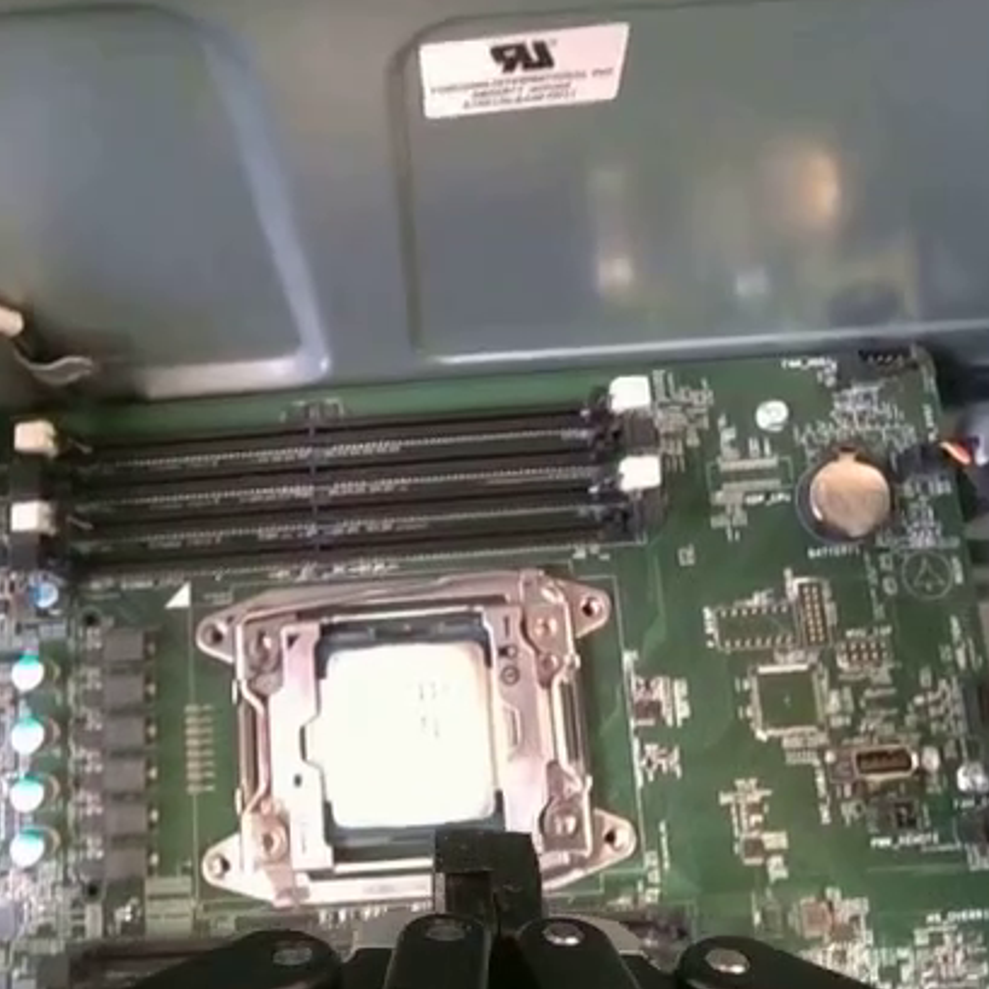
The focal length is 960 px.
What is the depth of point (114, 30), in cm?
13.2
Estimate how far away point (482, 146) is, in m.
0.159
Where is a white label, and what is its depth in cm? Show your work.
Location: (564, 66)
Endpoints: (421, 81), (623, 60)
Size in the image = √((623 − 421)² + (81 − 60)²) = 203 px
True size ≈ 3.0 cm
Depth = focal length × true size / size in the image = 960 × 3.0 / 203 = 14.2 cm
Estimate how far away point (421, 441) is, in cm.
24.6
